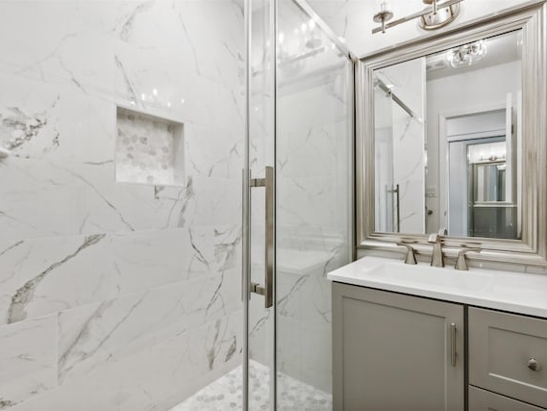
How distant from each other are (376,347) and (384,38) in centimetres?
148

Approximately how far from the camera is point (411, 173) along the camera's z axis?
60.6 inches

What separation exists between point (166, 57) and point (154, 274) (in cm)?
119

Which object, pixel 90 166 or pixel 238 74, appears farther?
pixel 238 74

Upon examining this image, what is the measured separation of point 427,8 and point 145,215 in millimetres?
1669

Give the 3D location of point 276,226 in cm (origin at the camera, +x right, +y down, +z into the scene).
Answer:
(1, 7, 100)

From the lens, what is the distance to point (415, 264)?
1.44 metres

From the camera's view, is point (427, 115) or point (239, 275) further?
point (239, 275)

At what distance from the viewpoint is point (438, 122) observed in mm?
1459

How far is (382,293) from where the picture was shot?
113cm

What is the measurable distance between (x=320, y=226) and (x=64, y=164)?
1117 mm

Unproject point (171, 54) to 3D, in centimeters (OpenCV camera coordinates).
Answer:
(-57, -84, 173)

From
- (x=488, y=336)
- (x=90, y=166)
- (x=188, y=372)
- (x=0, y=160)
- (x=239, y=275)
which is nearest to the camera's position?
(x=488, y=336)

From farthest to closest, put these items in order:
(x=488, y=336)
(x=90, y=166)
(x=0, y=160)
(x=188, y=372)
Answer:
(x=188, y=372)
(x=90, y=166)
(x=0, y=160)
(x=488, y=336)

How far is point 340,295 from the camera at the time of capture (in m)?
1.24

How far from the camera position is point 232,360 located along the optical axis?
2.10 meters

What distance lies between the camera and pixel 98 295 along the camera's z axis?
141cm

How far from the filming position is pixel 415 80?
1.51 meters

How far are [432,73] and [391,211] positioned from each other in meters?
0.68

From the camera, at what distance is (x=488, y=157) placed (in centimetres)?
134

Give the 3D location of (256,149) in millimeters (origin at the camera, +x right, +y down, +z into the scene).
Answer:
(-54, -173, 962)

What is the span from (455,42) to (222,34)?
1.39 meters

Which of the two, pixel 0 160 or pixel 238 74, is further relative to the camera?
pixel 238 74
